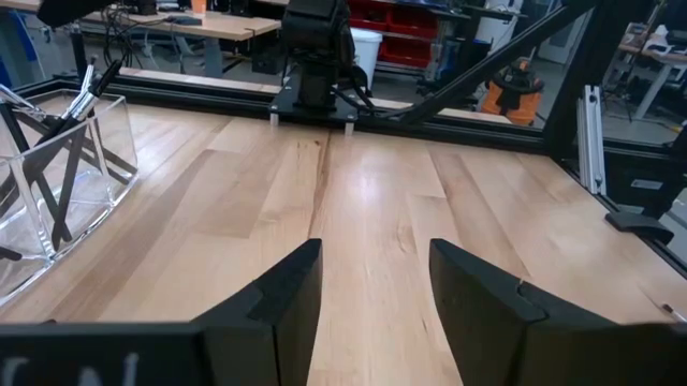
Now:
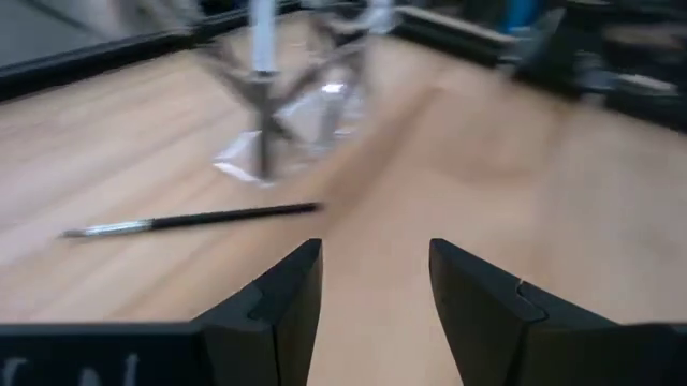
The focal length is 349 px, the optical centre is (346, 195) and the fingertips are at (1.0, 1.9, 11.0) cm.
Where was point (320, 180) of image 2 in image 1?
[63, 282]
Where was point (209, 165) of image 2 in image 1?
out of view
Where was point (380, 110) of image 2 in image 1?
[145, 187]
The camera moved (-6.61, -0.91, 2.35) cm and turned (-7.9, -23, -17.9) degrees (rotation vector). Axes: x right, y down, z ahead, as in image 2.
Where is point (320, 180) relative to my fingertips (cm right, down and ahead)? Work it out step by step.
Same point in image 1: (63, 282)
Lens distortion: small
With the camera's turn undone = (63, 282) rotated by (7.9, 23, 17.9) degrees = (242, 167)
Disparity in x = 242 − 320 = -78 px
Pixels from centre = 242 − 346 = -104 px
Depth = (focal length × move right − pixels from centre × move ahead) / disparity = (349 × (-6.61) − (-104) × 2.35) / (-78) = (-2306.89 − (-244.4)) / (-78) = -2062.49 / (-78) = 26.4 cm
Right of the camera = (x − centre x) × depth / focal length = (320 − 346) × 26.4 / 349 = -2.0 cm
Down from the camera = (y − centre y) × depth / focal length = (180 − 195) × 26.4 / 349 = -1.1 cm
From the fingertips = (right, down, depth) − fingertips = (-2.0, -1.1, 26.4) − (1.0, 1.9, 11.0) = (-3.0, -3.0, 15.4) cm
Between the fingers? no
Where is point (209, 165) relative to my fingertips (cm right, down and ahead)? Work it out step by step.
Same point in image 1: out of view, so can't triangulate
Depth by eye ≈ 25.1 cm
Right of the camera = (x − centre x) × depth / focal length = (209 − 346) × 25.1 / 349 = -9.9 cm
Down from the camera = (y − centre y) × depth / focal length = (165 − 195) × 25.1 / 349 = -2.2 cm
From the fingertips = (right, down, depth) − fingertips = (-9.9, -2.2, 25.1) − (1.0, 1.9, 11.0) = (-10.9, -4.1, 14.1) cm
Between the fingers? no
